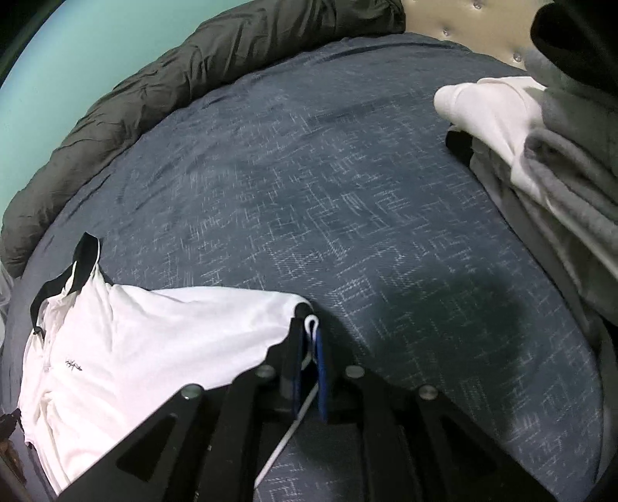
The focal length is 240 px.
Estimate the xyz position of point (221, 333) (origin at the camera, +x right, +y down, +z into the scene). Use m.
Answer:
(-0.057, 0.046, 0.143)

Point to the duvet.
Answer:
[154,85]

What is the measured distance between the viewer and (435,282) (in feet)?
0.422

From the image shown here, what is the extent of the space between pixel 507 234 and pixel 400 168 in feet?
0.335

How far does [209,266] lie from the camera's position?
0.597 ft

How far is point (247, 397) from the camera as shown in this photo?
2.72 inches

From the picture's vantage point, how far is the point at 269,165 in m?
0.227

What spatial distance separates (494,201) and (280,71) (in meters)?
0.504

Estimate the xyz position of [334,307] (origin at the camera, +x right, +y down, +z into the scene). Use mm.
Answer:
(15, 26, 140)

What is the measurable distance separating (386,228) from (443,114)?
11.2cm

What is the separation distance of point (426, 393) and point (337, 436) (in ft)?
0.196

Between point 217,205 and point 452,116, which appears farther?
point 217,205

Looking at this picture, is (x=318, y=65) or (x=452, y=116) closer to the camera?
(x=452, y=116)

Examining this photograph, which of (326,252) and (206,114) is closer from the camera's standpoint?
(326,252)

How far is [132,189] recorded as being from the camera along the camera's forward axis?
1.006 ft

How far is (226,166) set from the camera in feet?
0.817

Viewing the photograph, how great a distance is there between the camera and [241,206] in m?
0.207

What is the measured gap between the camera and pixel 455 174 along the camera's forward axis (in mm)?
161

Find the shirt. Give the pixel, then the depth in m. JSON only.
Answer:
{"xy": [154, 340], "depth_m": 0.152}
